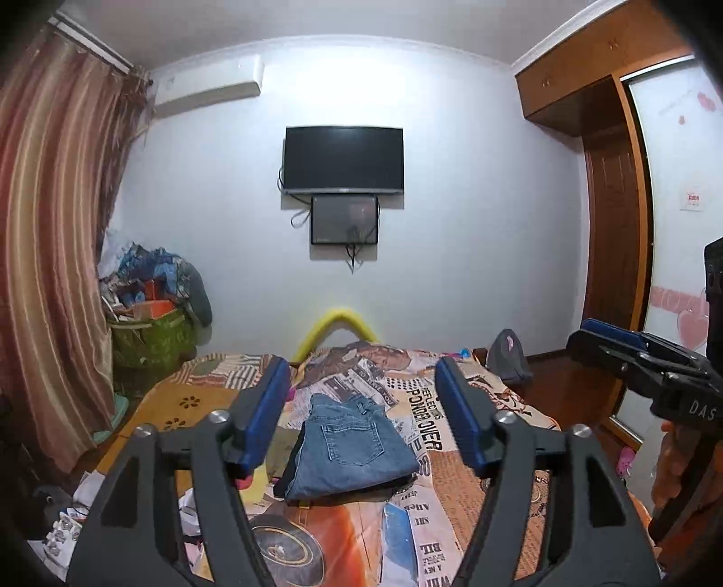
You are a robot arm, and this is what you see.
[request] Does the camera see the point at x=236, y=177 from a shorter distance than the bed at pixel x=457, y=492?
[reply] No
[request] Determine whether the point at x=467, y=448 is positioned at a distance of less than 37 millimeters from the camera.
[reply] No
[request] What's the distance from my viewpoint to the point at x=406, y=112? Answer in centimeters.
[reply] 155.4 centimeters.
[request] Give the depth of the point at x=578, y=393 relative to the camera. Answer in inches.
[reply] Maybe 56.2 inches.
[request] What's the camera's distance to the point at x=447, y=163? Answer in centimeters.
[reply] 164.6 centimeters from the camera.
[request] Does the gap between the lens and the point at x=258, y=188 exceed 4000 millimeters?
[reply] No
